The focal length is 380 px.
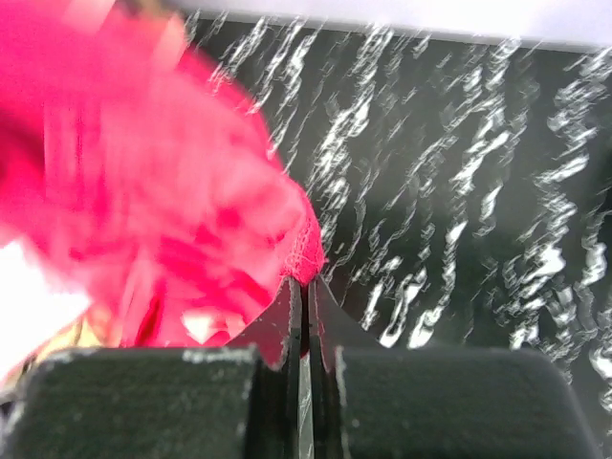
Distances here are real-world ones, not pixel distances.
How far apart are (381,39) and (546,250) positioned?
44.4 cm

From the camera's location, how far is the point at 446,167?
1.858ft

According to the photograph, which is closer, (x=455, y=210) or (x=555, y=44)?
(x=455, y=210)

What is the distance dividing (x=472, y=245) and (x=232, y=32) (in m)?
0.608

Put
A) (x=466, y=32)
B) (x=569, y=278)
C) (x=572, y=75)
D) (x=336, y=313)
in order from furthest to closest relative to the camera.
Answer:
(x=466, y=32), (x=572, y=75), (x=569, y=278), (x=336, y=313)

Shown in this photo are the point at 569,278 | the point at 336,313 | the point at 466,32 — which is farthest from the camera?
the point at 466,32

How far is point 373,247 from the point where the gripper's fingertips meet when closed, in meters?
0.417

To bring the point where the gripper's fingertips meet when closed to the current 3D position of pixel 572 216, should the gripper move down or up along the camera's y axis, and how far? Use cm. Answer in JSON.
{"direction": "up", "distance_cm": 4.3}

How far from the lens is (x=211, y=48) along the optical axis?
2.439ft

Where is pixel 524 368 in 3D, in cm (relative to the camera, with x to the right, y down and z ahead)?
(1.9, 1.2, 3.3)

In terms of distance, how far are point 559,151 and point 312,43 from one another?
0.455 m

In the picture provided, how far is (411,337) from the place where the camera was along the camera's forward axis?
50.8 cm

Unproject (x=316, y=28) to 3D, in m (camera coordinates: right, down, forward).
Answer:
(0.013, -0.387, 0.700)

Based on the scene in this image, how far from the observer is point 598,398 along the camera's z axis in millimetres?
443

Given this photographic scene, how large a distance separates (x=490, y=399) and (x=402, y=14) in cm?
73.1

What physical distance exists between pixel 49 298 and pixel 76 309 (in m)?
0.054

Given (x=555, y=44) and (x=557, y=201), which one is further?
(x=555, y=44)

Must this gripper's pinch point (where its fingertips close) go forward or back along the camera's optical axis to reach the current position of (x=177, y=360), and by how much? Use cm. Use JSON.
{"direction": "back", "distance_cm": 11.5}

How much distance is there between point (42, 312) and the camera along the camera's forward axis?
0.556 meters

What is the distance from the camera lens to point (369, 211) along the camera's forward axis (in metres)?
0.573

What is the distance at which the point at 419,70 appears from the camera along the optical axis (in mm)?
626

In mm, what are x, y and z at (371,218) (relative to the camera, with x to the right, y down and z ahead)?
(93, -23, 569)

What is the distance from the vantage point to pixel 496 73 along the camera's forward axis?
1.949 feet

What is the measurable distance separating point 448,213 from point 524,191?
0.358ft

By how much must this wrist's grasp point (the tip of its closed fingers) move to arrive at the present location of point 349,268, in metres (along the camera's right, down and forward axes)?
(0.060, 0.032, 0.405)

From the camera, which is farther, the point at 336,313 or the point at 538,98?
the point at 538,98

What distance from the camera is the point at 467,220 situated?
0.537 m
